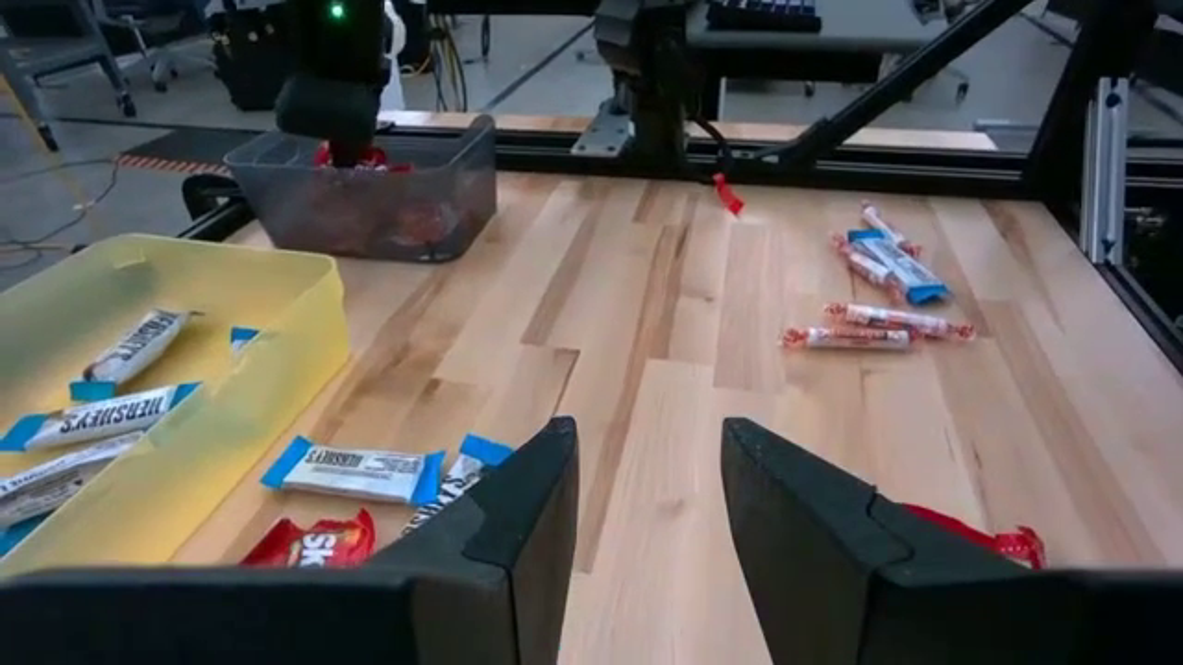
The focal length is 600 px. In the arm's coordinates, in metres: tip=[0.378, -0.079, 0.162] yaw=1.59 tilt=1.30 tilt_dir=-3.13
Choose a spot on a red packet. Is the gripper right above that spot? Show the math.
Red packet: pixel (304, 542)
Spot straight below the gripper: below the picture
Error right in the picture: about -0.144 m
Error up in the picture: about 0.092 m
Picture right, in the arm's axes = (cos(yaw), sin(yaw)) = (cos(1.59), sin(1.59)) = (-0.019, 1.000)
Picture up, in the arm's axes = (-sin(yaw), cos(yaw)) = (-1.000, -0.019)
Move = error right * picture right + error up * picture up = -0.144 * (-0.019, 1.000) + 0.092 * (-1.000, -0.019) = (-0.089, -0.146) m
Goal = tip + move = (0.378, -0.079) + (-0.089, -0.146) = (0.289, -0.225) m
Length of the move = sqrt((-0.089)^2 + (-0.146)^2) = 0.171 m
Lined up (within 0.02 m)? 0.171 >= 0.02, so no
